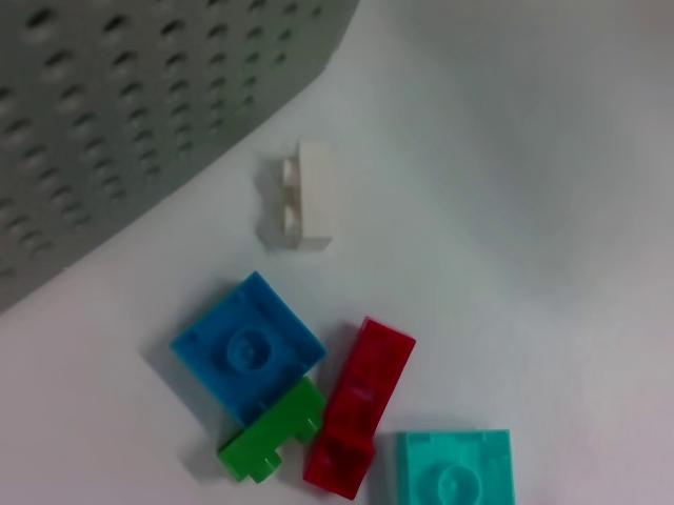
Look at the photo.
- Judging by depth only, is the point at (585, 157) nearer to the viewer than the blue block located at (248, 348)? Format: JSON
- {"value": false}
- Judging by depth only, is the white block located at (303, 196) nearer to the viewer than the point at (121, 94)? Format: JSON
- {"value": false}
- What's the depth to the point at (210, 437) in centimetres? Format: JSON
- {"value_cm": 18.2}
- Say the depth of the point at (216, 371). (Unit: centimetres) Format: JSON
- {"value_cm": 17.9}
